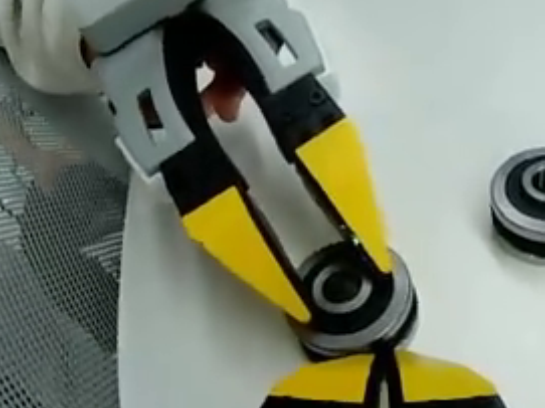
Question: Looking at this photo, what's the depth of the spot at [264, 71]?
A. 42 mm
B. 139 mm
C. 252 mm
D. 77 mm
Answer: B. 139 mm

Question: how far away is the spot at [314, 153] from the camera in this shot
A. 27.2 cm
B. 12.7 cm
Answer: B. 12.7 cm

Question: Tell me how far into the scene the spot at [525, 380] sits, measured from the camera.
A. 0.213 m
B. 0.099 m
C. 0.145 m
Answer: B. 0.099 m

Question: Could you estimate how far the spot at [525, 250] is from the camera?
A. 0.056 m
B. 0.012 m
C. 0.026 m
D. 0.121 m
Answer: D. 0.121 m

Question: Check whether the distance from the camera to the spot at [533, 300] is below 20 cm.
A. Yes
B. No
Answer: A. Yes

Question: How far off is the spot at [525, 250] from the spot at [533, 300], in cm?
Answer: 1.7 cm

